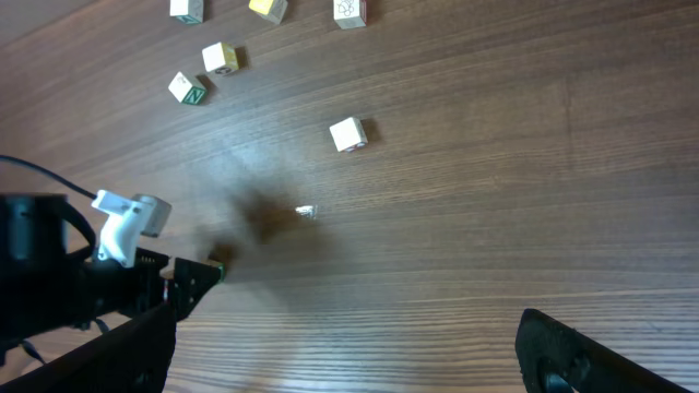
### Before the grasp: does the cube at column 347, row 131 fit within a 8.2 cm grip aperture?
yes

